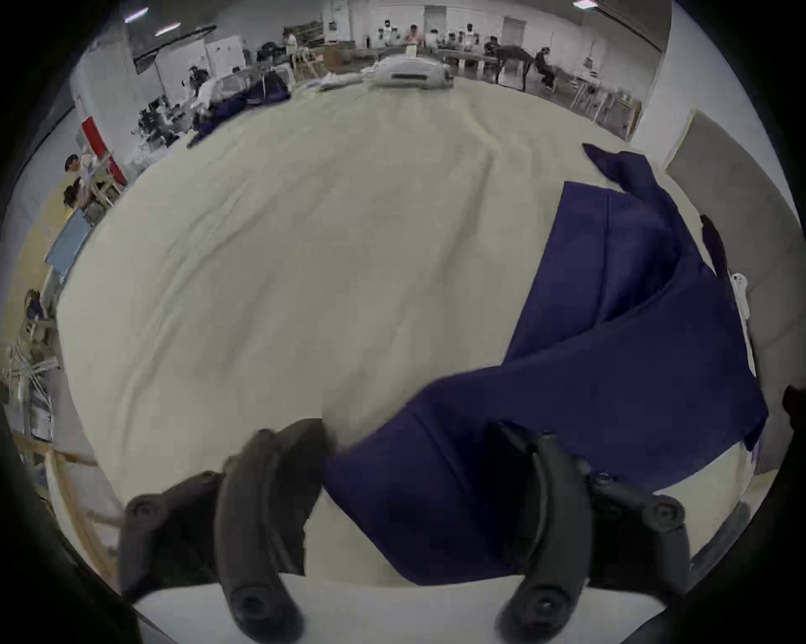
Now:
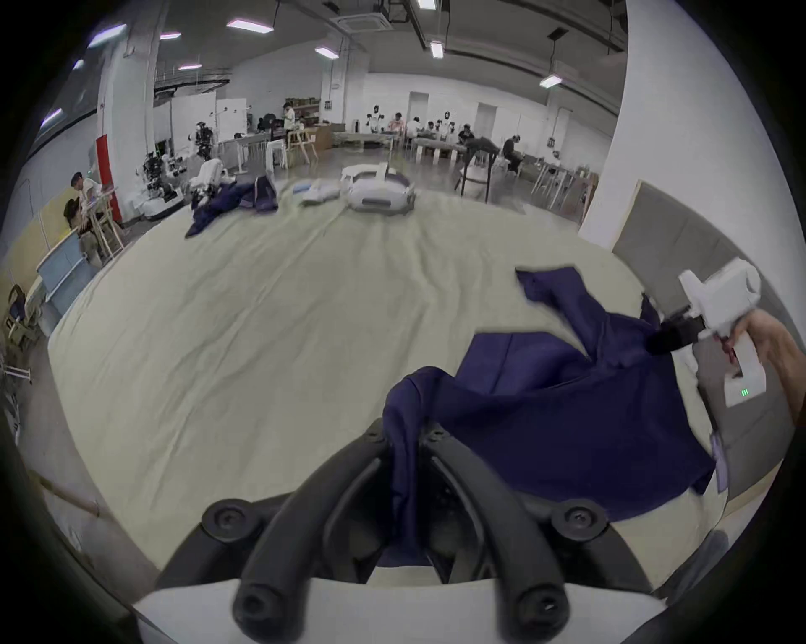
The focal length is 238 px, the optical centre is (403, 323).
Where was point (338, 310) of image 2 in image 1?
[380, 154]
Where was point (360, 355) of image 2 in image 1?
[416, 194]
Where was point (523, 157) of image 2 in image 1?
[558, 72]
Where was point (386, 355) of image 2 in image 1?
[453, 194]
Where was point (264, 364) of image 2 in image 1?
[278, 217]
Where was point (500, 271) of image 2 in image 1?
[565, 144]
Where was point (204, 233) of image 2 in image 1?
[208, 138]
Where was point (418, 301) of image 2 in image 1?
[481, 150]
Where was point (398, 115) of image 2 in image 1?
[413, 27]
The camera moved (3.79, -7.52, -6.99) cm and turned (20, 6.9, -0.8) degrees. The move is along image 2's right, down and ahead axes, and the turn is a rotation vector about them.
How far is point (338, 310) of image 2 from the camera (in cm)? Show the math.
In image 1: (380, 154)
Lens distortion: too large to triangulate
Depth by eye ≈ 31.2 cm
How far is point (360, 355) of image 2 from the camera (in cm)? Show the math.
In image 1: (416, 194)
Lens distortion: too large to triangulate
Depth by eye ≈ 26.8 cm
